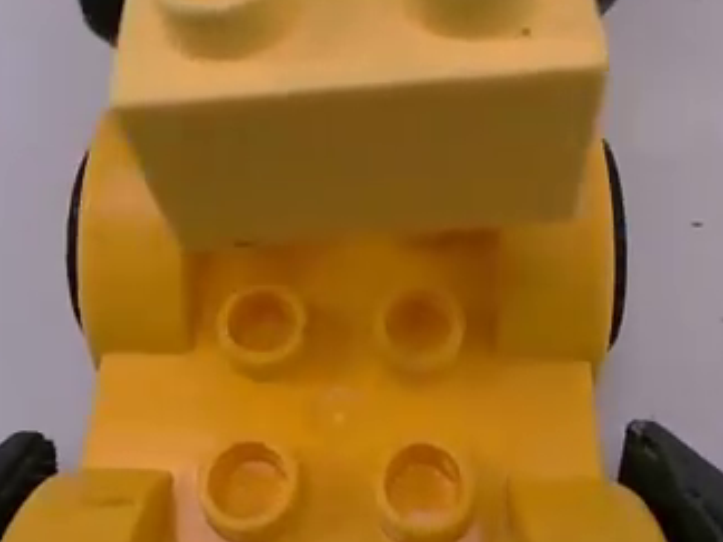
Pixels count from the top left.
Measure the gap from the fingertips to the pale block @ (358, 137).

5.0 cm

